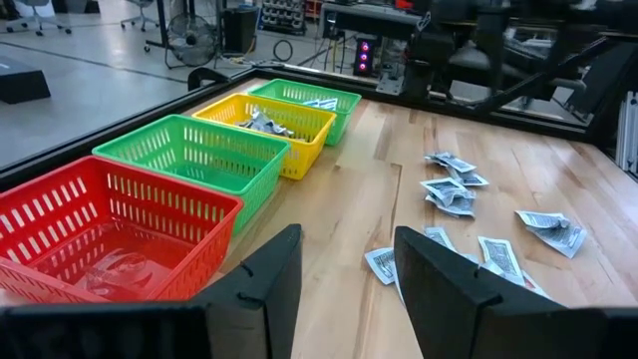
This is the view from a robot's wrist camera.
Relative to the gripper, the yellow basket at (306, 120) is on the left.
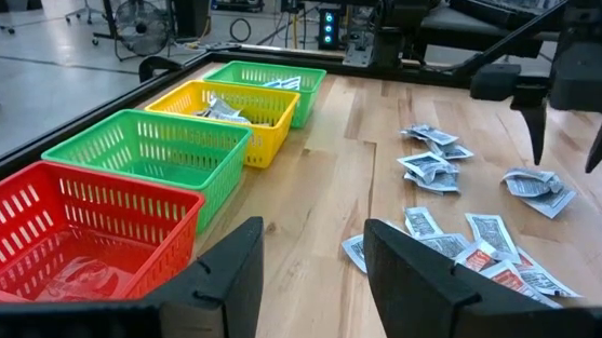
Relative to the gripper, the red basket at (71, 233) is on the left.
